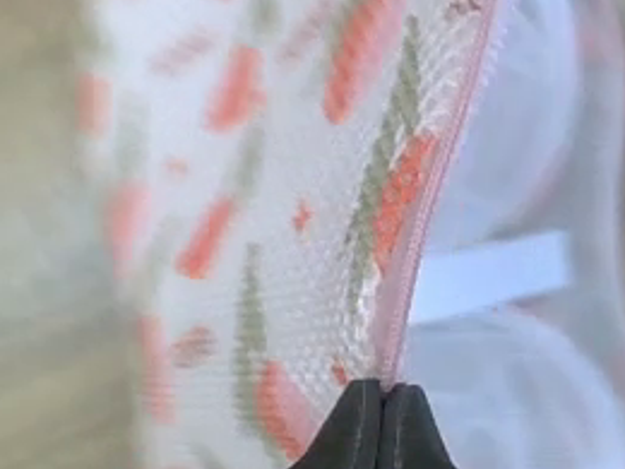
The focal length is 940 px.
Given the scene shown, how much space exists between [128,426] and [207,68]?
0.449 ft

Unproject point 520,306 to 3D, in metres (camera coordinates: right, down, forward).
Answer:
(0.078, 0.027, 0.346)

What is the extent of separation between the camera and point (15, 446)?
36.3cm

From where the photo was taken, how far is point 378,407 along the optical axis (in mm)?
131

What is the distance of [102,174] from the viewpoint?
35.4cm

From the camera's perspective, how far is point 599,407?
0.35 meters

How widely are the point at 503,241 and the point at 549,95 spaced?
56 mm

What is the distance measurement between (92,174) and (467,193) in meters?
0.14

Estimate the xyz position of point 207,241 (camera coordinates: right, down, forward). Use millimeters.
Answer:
(-33, 3, 308)

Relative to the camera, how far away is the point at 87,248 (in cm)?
35.6

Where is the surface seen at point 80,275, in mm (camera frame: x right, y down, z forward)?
(-84, 15, 357)

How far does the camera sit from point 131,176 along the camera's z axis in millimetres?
345

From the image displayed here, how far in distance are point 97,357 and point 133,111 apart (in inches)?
3.59

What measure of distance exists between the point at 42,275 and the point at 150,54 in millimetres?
90

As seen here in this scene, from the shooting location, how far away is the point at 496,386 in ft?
1.14

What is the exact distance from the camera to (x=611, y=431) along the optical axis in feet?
1.14

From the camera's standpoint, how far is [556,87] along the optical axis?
33.8cm
